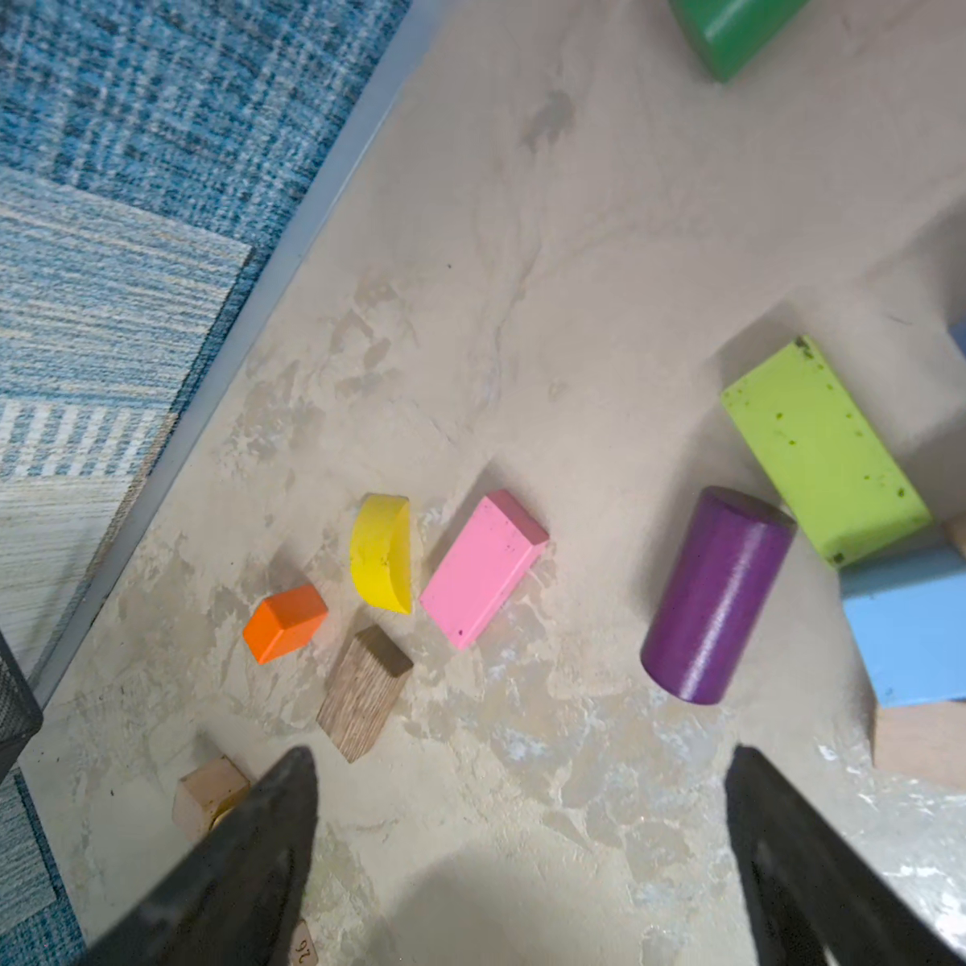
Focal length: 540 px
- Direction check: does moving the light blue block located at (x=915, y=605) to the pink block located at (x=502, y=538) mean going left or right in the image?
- Left.
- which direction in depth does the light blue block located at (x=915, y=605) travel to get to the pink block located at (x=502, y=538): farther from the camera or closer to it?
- Farther.
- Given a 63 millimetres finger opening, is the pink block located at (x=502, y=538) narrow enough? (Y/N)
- Y.
